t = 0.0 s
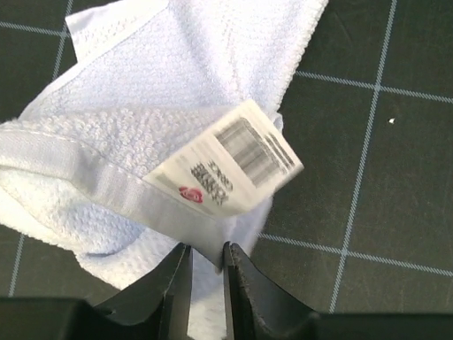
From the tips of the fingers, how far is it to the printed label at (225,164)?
2.0 inches.

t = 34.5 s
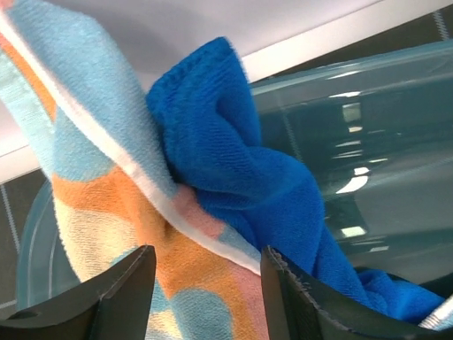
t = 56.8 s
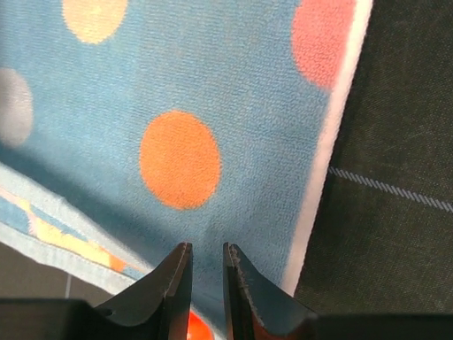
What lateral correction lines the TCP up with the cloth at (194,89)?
Left by 0.2 inches.

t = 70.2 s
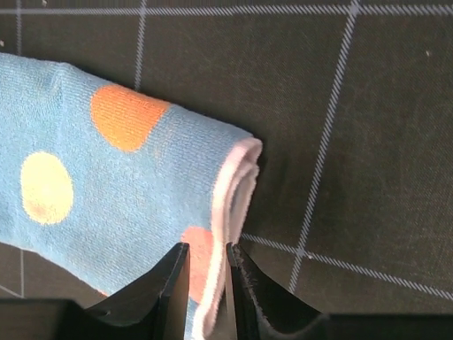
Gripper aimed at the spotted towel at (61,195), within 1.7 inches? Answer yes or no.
No.

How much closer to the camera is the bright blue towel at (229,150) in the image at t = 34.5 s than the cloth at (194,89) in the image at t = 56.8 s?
1.2 inches.

